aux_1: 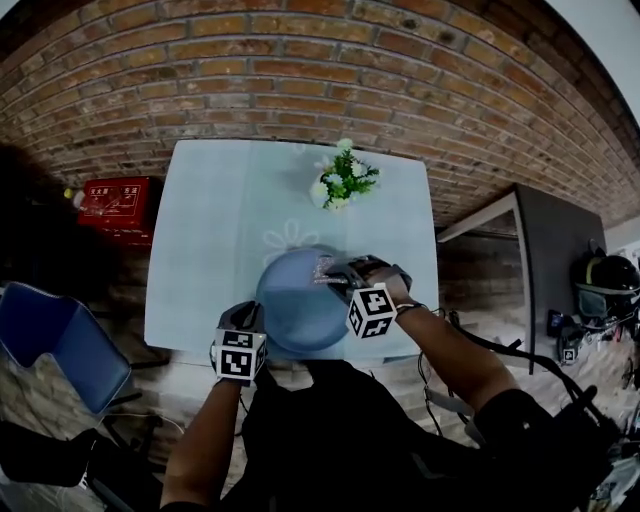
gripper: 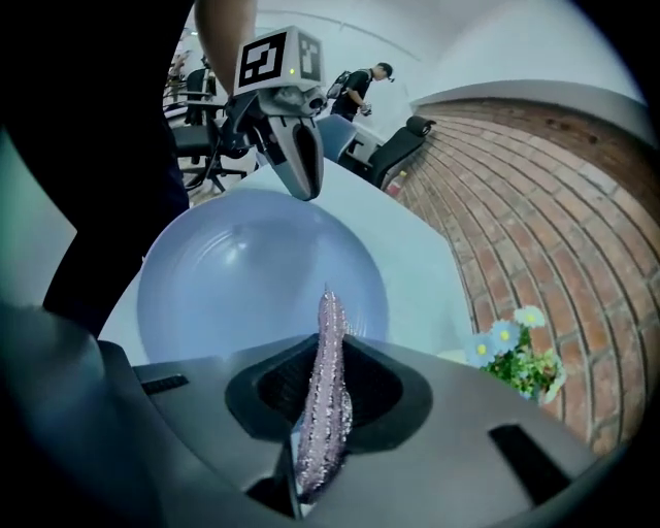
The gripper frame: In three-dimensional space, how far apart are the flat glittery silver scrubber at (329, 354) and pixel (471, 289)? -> 474 mm
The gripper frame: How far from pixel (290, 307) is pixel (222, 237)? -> 107 mm
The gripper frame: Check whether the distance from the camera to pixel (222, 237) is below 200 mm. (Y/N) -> Y
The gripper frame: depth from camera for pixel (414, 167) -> 1019 mm
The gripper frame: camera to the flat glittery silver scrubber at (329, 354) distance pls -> 91 mm
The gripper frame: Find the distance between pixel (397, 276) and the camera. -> 262 mm
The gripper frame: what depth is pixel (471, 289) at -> 351 mm
